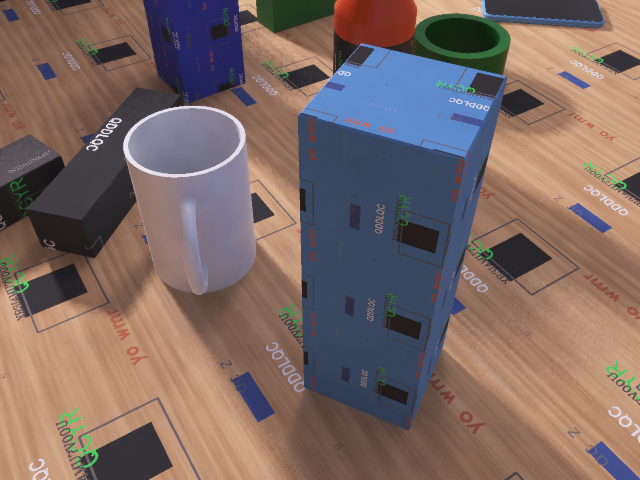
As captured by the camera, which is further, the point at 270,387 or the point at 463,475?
the point at 270,387

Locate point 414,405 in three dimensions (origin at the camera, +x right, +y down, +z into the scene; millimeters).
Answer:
(55, 96, 368)

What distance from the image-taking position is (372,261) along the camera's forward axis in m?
0.302

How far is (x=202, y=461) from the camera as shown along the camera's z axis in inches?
14.71

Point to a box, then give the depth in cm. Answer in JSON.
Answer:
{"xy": [95, 182], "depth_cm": 49.2}

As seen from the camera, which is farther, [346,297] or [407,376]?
[407,376]

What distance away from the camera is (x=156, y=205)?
0.410 meters

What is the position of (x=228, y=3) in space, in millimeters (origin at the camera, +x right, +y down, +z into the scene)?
(-87, -225, 603)

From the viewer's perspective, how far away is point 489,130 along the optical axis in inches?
11.23

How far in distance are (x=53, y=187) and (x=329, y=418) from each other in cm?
27.5

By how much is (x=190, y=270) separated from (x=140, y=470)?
120 millimetres

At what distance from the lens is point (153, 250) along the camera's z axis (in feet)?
1.489

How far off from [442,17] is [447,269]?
0.456m

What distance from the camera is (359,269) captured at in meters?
0.310

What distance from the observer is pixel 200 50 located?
615 millimetres

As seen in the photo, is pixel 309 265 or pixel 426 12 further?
pixel 426 12

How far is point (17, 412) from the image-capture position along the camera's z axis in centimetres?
39.6

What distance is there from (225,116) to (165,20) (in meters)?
0.214
